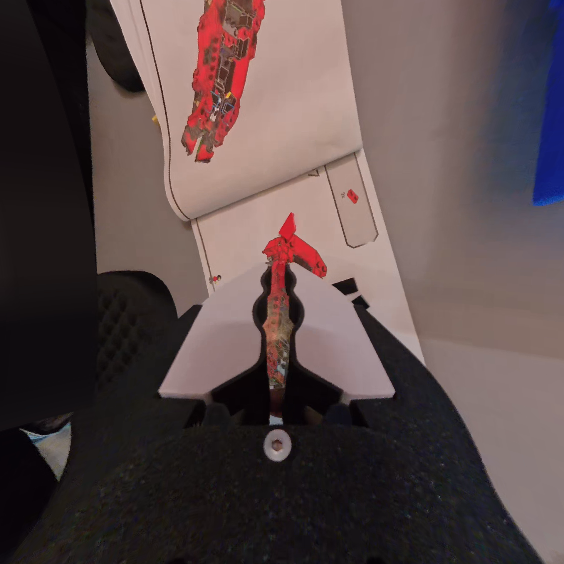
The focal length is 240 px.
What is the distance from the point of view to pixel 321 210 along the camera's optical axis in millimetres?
137

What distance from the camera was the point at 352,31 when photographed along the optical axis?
4.93 inches

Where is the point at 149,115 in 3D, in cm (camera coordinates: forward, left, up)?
(19.5, 10.9, 13.7)

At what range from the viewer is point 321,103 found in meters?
0.115

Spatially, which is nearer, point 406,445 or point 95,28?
point 406,445

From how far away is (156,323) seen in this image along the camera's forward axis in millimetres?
184

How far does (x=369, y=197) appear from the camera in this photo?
126 mm

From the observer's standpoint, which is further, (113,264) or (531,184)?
(113,264)

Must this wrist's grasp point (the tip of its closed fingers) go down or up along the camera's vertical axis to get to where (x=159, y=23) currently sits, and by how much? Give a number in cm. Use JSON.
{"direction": "up", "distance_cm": 16.2}

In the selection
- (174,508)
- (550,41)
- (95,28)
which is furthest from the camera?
(95,28)

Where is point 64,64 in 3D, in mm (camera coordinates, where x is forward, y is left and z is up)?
(212, 195, 195)

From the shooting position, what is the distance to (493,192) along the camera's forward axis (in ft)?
0.343

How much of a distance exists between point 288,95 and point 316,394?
0.471 feet

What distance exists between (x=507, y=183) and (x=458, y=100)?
0.144ft

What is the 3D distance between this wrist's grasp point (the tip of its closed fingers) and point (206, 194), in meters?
0.067

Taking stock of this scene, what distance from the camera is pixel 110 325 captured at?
0.663 feet

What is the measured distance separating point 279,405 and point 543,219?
158 mm

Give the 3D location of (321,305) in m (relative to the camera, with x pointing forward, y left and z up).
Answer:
(0.094, -0.016, -0.009)

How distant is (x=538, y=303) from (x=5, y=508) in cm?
42.5

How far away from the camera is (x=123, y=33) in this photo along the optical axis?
0.548 ft

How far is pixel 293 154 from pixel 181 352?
4.41 inches

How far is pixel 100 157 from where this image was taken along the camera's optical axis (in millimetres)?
226

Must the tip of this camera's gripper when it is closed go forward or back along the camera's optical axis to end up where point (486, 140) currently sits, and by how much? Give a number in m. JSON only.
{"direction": "back", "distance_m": 0.039}

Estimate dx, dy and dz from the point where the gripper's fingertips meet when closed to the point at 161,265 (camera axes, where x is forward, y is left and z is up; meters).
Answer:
(0.054, 0.099, 0.005)

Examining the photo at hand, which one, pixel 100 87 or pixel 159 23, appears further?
pixel 100 87

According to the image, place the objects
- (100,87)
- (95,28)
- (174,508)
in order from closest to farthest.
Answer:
(174,508) → (95,28) → (100,87)

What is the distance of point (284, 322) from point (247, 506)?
103 millimetres
